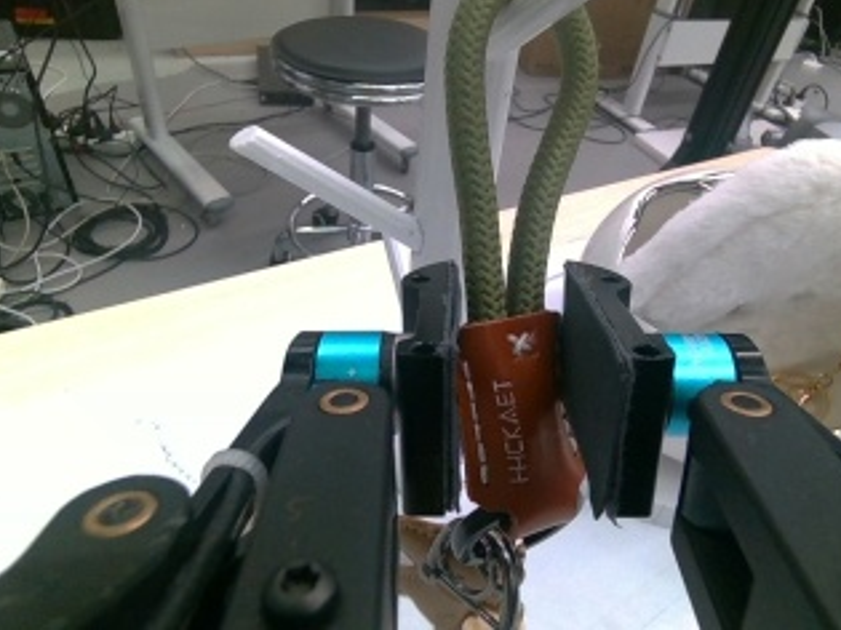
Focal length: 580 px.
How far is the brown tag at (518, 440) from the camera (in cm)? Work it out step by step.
Physical span ≈ 3.9 cm
Edges: (499, 322), (534, 533)
Span in the image = √((534 − 499)² + (533 − 322)²) = 214 px
Distance from the camera = focal length × physical span / span in the image = 580 × 3.9 / 214 = 10.6 cm
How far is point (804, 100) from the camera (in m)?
2.748
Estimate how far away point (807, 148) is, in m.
0.176
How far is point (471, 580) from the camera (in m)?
0.100
